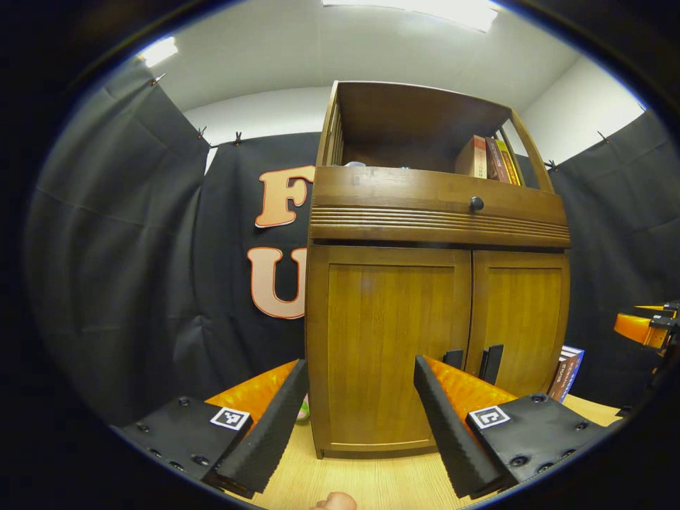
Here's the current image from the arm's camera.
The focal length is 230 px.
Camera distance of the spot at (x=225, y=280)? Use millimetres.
Roughly 920 mm.
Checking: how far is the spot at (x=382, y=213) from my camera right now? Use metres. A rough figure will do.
Roughly 0.37 m.
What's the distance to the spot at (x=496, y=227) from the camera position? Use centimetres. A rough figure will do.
Roughly 35 cm.
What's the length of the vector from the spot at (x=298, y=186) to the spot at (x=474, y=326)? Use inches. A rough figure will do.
Roughly 36 in.
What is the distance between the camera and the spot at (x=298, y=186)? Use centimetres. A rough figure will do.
Roughly 97 cm.
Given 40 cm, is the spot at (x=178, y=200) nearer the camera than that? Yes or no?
No.
